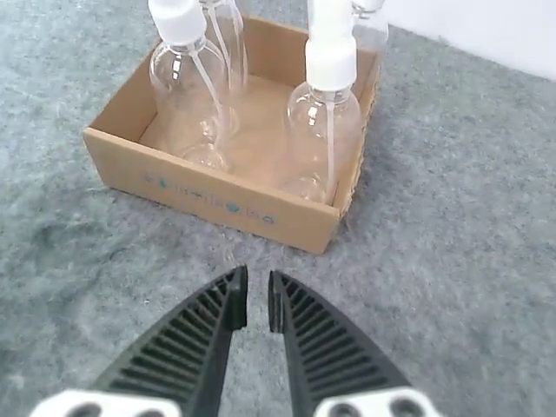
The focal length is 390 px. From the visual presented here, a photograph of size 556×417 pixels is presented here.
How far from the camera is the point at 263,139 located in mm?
346

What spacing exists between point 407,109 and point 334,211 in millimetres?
203

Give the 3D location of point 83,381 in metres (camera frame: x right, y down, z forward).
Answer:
(-0.115, 0.098, 0.224)

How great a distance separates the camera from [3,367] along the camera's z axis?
0.733 feet

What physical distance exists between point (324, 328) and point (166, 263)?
0.195 meters

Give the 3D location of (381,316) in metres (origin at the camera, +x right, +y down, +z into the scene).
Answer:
(0.066, 0.074, 0.270)

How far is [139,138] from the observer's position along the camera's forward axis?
31.1 cm

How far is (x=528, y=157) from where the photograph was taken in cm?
37.4

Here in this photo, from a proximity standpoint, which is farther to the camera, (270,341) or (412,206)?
(412,206)

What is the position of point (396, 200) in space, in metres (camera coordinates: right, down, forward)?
(0.091, -0.008, 0.324)

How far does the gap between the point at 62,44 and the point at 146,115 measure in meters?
0.171

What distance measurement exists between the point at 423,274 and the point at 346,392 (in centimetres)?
22.9

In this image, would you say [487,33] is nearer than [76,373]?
No

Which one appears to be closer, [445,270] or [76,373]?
[76,373]

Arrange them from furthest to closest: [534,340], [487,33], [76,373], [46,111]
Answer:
[487,33] → [46,111] → [534,340] → [76,373]

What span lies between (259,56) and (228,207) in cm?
16.8

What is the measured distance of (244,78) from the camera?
1.203ft

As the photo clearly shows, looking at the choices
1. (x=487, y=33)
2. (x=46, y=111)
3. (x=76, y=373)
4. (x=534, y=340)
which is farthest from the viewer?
(x=487, y=33)

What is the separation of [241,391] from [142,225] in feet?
0.445

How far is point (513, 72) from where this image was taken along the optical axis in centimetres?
44.9

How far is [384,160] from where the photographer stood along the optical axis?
347 mm

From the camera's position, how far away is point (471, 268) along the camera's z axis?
0.299 m

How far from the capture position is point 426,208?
12.73 inches
